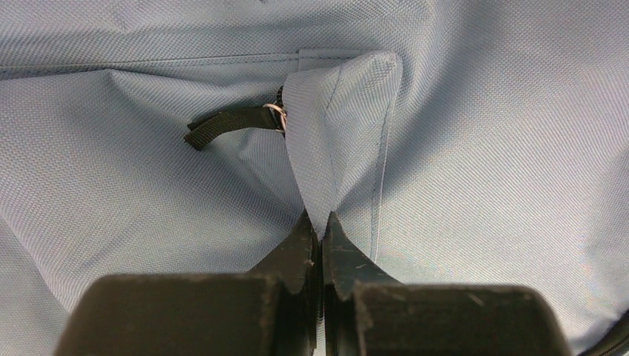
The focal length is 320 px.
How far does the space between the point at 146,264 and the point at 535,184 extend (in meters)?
0.195

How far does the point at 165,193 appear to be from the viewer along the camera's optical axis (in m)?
0.130

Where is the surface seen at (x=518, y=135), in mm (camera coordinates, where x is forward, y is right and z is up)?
(157, 98, 21)

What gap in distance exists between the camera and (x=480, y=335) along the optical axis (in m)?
0.030

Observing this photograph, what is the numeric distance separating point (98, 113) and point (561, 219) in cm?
23.9

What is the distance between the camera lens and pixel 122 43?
12.0 cm

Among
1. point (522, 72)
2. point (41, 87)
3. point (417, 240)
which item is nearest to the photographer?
point (41, 87)

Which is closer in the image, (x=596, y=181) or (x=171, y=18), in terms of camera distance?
(x=171, y=18)

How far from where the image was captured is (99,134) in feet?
0.400

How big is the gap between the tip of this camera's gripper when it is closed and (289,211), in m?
0.014

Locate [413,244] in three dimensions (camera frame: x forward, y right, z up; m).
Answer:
(0.170, 0.050, -0.035)

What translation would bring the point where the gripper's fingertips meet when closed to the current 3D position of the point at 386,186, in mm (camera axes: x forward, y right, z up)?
(6, 32, 15)

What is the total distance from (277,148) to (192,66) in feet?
0.156

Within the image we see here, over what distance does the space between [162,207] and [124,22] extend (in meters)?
0.071

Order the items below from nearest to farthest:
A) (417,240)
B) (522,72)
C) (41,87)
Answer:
(41,87), (522,72), (417,240)

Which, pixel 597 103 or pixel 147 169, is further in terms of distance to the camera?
pixel 597 103

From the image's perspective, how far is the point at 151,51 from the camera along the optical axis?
0.404ft

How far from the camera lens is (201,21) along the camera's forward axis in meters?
0.122

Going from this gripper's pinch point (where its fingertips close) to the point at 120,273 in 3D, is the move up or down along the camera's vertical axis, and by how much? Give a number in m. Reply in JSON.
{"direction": "down", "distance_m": 0.020}

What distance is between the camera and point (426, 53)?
0.460 feet

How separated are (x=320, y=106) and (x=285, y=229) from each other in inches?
1.93

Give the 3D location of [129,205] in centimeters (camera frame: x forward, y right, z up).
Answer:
(12.5, -7.5, -1.1)

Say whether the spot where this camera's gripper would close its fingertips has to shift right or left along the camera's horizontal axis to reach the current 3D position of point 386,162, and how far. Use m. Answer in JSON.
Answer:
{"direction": "right", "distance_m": 0.031}

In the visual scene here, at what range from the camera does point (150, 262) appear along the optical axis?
0.134 metres

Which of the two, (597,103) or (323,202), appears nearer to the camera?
(323,202)

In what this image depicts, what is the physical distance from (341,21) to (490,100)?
77mm

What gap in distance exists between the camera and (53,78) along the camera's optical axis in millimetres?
116
